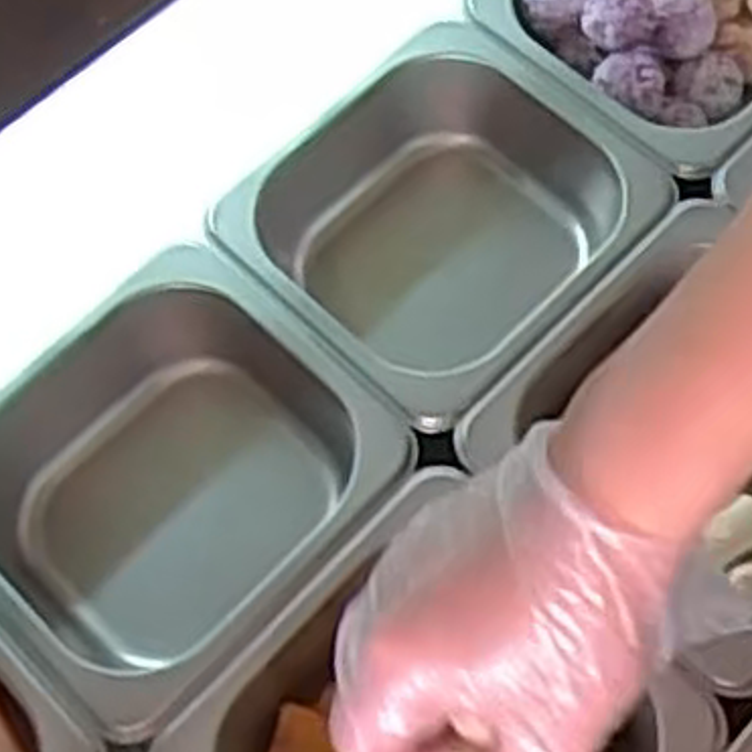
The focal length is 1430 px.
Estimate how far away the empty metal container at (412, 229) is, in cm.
71.0
